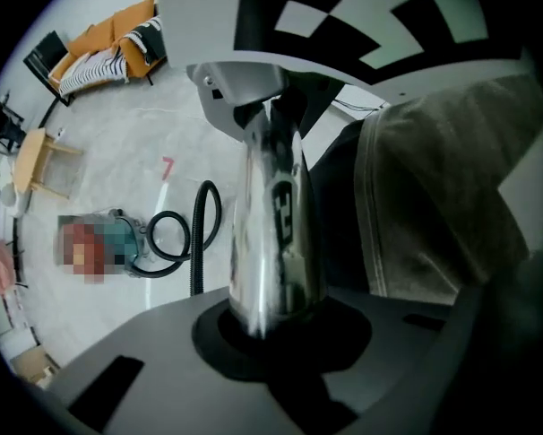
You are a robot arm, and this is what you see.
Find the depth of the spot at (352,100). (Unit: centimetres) 80.1 cm
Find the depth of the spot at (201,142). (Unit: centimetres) 79.2 cm
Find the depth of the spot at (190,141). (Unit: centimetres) 77.4 cm
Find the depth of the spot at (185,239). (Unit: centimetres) 73.4 cm
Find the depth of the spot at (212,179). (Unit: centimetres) 80.4 cm
